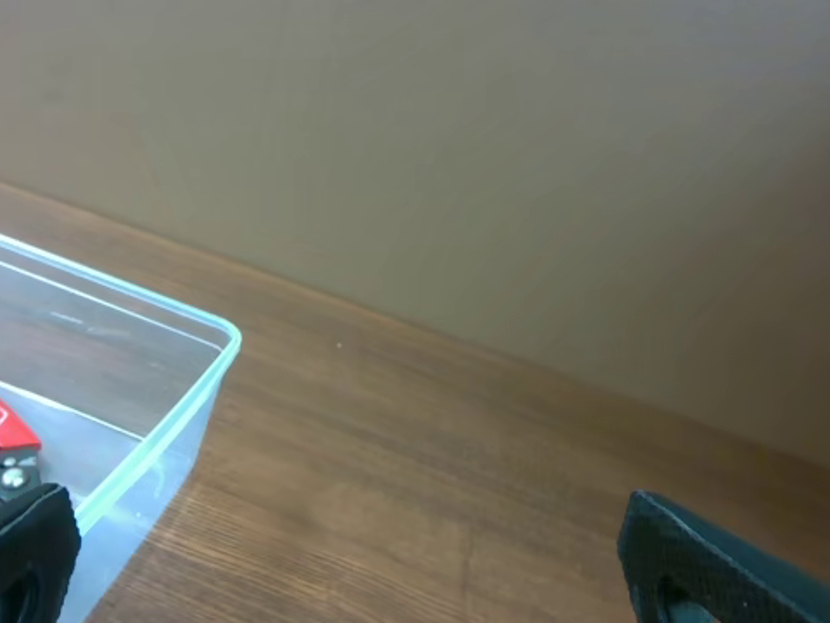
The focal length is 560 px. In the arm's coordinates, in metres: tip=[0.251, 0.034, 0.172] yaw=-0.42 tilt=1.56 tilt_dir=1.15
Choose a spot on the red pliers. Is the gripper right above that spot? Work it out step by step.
Red pliers: at (4, 423)
Spot straight below the gripper: below the image
Gap right in the image ≈ -0.153 m
Gap up in the image ≈ 0.186 m
Image right, in the arm's axes = (cos(yaw), sin(yaw)) = (cos(-0.42), sin(-0.42)) = (0.913, -0.408)
Image up, in the arm's axes = (-sin(yaw), cos(yaw)) = (0.408, 0.913)
Move = gap right × image right + gap up × image up = -0.153 × (0.913, -0.408) + 0.186 × (0.408, 0.913) = (-0.064, 0.232) m
Goal = tip + move = (0.251, 0.034) + (-0.064, 0.232) = (0.187, 0.266) m
Length of the move = √((-0.064)² + 0.232²) = 0.241 m
Lined up (within 0.02 m)? 0.241 ≥ 0.02, so no
